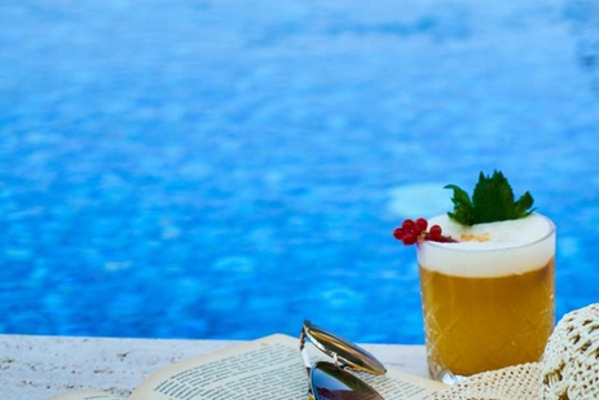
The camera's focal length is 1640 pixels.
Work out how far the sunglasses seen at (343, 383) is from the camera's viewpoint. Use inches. Looks like 40.7 inches.
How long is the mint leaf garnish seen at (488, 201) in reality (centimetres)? Probably 5.4 centimetres.
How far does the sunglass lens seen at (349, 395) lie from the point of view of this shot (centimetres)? Looks like 103.0 centimetres.
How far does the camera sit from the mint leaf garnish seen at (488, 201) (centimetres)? 110.5 centimetres or so.
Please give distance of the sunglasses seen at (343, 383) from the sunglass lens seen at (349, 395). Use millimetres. About 9 millimetres, straight-line.
